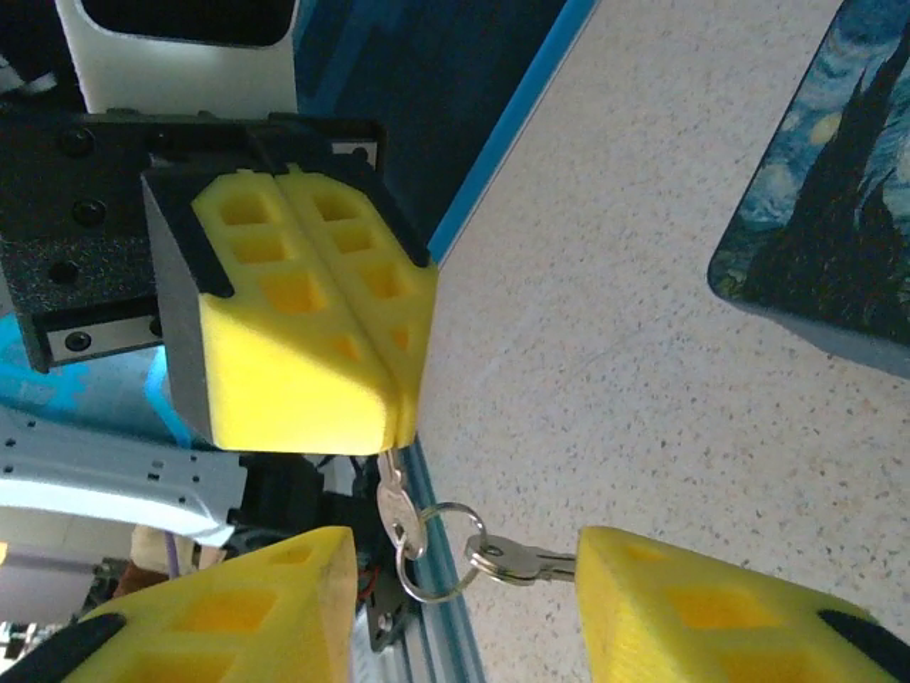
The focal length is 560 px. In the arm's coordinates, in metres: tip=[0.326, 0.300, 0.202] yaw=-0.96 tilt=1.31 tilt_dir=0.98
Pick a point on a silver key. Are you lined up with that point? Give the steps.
Silver key: pixel (390, 488)
Going straight down, the gripper lands: right of the picture
Gap right in the picture ≈ -0.016 m
Gap up in the picture ≈ 0.016 m
Picture right, in the arm's axes = (cos(yaw), sin(yaw)) = (cos(-0.96), sin(-0.96)) = (0.574, -0.819)
Picture up, in the arm's axes = (-sin(yaw), cos(yaw)) = (0.819, 0.574)
Move = gap right × picture right + gap up × picture up = -0.016 × (0.574, -0.819) + 0.016 × (0.819, 0.574) = (0.004, 0.022) m
Target = tip + move = (0.326, 0.300) + (0.004, 0.022) = (0.330, 0.322) m
Distance to move = √(0.004² + 0.022²) = 0.022 m
Lined up (within 0.02 m)? 0.022 ≥ 0.02, so no
